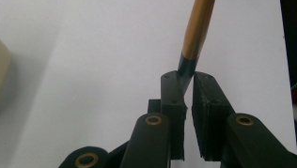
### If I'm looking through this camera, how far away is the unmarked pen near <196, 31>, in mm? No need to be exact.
roughly 89 millimeters

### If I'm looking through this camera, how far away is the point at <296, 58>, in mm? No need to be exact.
roughly 247 millimeters

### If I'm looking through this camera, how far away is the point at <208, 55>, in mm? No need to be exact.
roughly 230 millimeters

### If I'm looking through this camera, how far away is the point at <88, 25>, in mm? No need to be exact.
roughly 224 millimeters

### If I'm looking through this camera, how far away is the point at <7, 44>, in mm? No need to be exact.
roughly 208 millimeters

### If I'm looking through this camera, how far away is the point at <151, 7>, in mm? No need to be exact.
roughly 242 millimeters

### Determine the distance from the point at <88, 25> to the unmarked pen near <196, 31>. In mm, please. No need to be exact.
roughly 164 millimeters

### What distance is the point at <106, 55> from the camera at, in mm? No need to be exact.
roughly 215 millimeters

